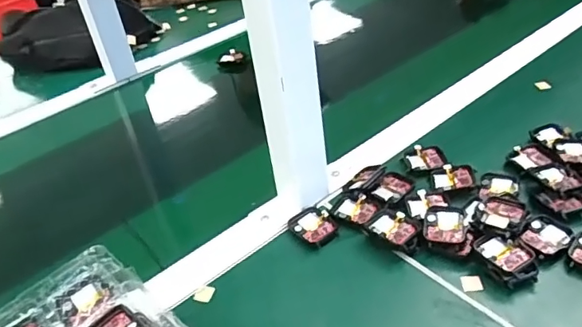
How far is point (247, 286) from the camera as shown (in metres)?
0.459

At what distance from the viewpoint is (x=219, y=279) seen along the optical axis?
18.33 inches

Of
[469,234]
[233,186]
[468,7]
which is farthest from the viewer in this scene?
[468,7]

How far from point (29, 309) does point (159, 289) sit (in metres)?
0.111

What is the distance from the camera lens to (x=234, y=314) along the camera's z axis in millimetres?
440

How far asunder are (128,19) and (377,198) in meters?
0.606

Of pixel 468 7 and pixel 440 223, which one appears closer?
pixel 440 223

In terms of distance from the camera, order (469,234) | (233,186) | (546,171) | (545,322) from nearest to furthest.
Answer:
(545,322)
(469,234)
(546,171)
(233,186)

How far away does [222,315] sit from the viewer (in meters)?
0.440

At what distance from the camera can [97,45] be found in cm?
78.9

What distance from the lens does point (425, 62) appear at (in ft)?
2.323

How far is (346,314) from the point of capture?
1.384ft

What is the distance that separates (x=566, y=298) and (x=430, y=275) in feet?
0.347

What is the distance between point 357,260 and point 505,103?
1.057 ft

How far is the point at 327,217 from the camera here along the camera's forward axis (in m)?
0.502

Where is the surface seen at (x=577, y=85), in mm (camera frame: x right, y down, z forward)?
(360, -98, 646)

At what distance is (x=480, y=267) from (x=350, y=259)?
4.33 inches

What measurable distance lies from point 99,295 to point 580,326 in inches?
14.33

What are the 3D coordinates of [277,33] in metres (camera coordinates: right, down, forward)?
(-0.011, -0.102, 0.404)

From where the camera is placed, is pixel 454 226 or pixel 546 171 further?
pixel 546 171

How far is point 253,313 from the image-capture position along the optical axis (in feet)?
1.440

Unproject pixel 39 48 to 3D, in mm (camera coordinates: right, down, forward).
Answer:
(-412, -189, 842)

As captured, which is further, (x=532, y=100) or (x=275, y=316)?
(x=532, y=100)
